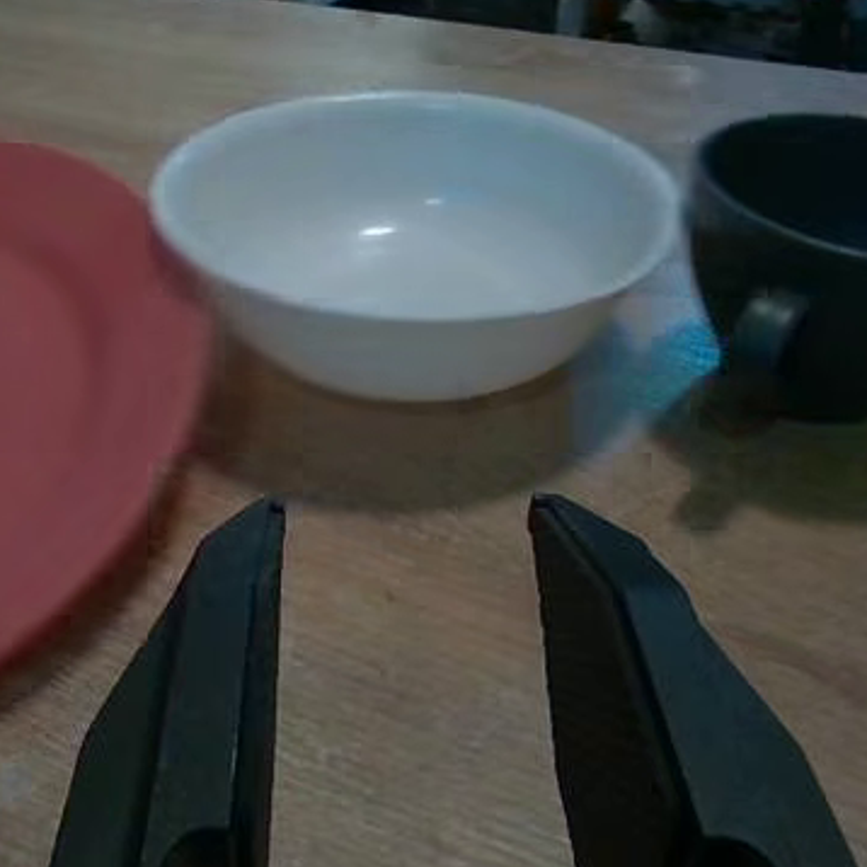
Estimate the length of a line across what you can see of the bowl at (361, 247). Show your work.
Real size ≈ 13.8 cm
Edges: (170, 247), (672, 247)
Size in the image = 672 − 170 = 502 px
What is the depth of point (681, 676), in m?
0.074
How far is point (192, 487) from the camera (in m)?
0.243
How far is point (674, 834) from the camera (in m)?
0.065
